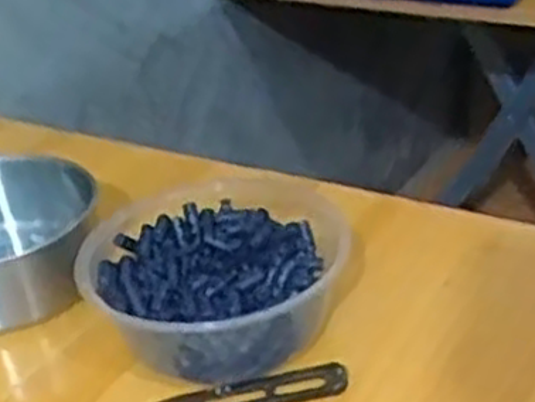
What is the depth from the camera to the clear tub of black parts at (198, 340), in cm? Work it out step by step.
Edges: (74, 262), (348, 262)
Physical size across the view ≈ 15.0 cm
Size in the image = 348 - 74 = 274 px
Focal length ≈ 990 px
Depth = focal length × physical size / size in the image = 990 × 15.0 / 274 = 54.2 cm
